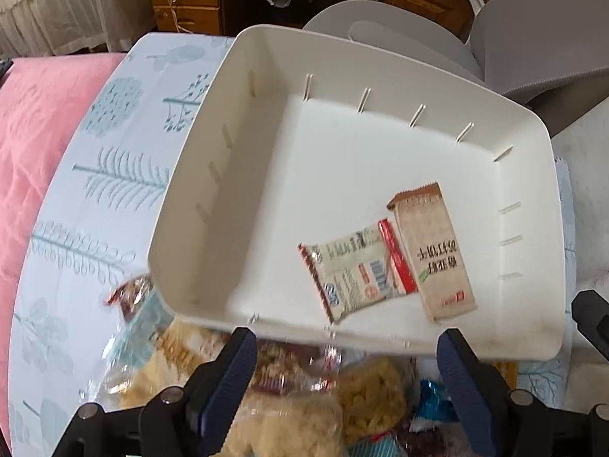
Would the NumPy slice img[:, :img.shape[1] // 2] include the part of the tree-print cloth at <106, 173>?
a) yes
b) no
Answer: a
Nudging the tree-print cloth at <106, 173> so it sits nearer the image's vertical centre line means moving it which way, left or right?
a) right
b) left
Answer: a
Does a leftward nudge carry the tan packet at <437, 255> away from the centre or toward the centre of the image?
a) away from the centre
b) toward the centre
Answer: b
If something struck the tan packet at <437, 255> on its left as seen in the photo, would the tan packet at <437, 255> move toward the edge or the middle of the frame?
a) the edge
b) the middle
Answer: a
